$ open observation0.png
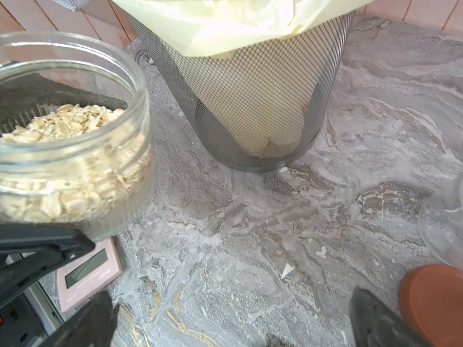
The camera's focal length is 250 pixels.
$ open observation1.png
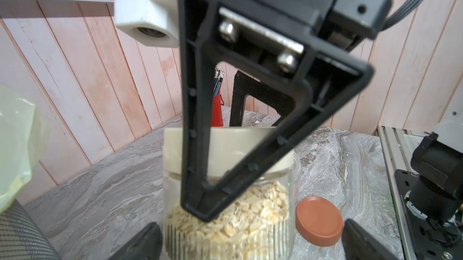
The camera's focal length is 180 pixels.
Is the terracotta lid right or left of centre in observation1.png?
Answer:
right
